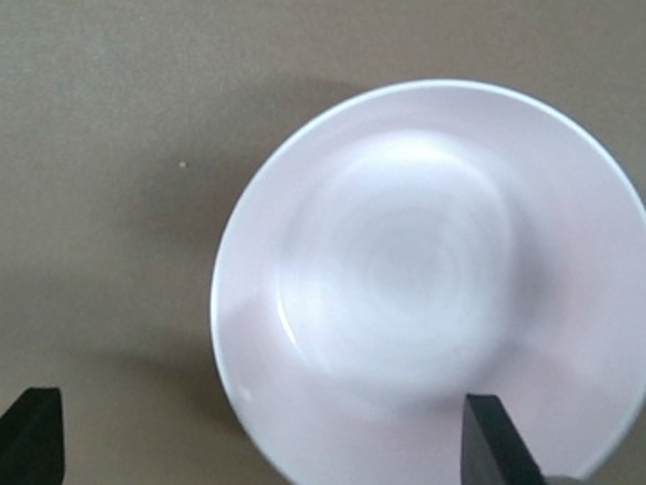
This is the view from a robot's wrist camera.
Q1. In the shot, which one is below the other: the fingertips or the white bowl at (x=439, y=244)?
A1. The fingertips appear below the white bowl at (x=439, y=244) in the shot.

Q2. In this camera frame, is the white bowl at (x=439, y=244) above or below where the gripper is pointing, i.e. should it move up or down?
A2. Go up.

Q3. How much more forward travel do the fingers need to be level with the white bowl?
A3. Roughly 6.2 cm ahead of the tips.

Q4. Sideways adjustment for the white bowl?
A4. Estimate: 5.2 cm right.

